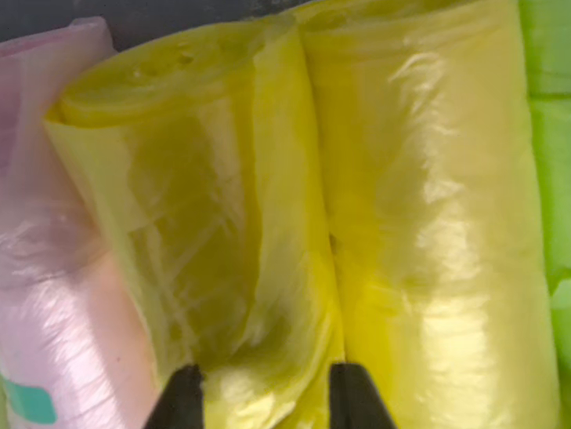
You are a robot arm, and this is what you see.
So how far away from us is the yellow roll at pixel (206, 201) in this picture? 9.8 cm
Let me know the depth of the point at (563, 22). 10.7 cm
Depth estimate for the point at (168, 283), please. 10.2 cm
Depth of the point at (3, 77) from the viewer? 9.7 cm
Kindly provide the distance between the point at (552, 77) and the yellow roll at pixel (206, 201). 7.7 cm
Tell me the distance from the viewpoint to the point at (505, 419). 13.2 cm
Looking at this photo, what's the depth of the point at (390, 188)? 11.0 cm
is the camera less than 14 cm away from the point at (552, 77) yes
